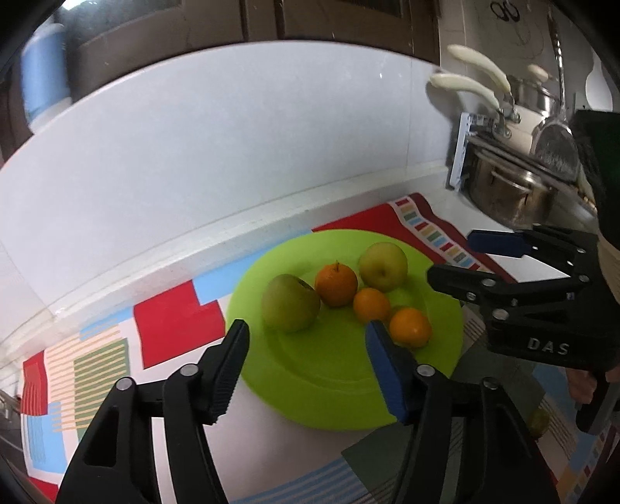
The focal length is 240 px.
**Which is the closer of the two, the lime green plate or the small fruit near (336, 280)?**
lime green plate

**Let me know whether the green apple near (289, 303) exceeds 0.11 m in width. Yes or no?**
No.

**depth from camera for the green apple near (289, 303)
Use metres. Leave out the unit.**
0.186

